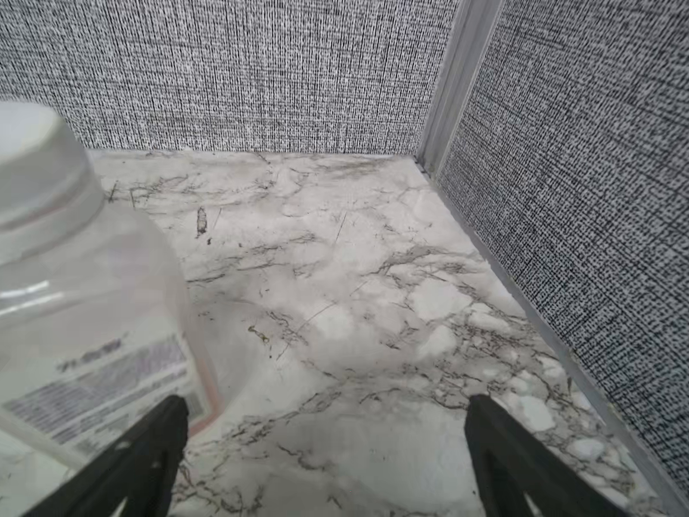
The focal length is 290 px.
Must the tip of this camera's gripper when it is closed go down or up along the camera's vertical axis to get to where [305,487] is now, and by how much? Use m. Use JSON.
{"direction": "down", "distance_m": 0.067}

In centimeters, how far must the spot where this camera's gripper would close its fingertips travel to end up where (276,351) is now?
12.2

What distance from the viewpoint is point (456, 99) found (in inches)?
16.37

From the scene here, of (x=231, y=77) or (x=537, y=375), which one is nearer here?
(x=537, y=375)

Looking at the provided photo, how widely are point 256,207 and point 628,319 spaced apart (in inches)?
13.85

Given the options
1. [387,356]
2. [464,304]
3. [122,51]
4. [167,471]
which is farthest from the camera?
[122,51]

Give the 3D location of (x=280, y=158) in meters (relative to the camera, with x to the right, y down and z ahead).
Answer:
(-0.092, -0.132, 0.403)

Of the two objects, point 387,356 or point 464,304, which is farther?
point 464,304

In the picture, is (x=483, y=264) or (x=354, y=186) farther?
(x=354, y=186)

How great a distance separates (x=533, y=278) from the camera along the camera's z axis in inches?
12.74

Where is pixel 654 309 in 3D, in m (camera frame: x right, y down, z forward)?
(0.231, 0.035, 0.228)

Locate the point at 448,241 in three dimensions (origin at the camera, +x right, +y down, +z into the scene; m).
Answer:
(0.115, -0.018, 0.326)

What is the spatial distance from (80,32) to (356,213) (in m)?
0.36

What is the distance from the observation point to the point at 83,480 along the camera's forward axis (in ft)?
0.20

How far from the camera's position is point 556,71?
289mm

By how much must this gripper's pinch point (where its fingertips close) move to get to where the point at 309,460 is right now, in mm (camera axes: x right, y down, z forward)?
(-16, 59, 70)

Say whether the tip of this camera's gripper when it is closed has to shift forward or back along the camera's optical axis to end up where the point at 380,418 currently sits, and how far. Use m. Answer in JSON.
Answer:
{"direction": "forward", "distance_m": 0.092}

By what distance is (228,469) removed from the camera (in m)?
0.16

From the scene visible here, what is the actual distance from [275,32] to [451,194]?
315mm

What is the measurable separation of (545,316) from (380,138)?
309 mm

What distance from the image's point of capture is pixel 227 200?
326 mm

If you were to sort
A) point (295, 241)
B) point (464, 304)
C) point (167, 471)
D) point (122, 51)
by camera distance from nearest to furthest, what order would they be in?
point (167, 471), point (464, 304), point (295, 241), point (122, 51)

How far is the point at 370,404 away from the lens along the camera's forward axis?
19.3 cm

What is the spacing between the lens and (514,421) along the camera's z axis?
0.270ft

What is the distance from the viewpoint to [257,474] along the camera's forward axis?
0.518ft

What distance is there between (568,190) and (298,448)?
311 mm

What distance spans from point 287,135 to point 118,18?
21.7 cm
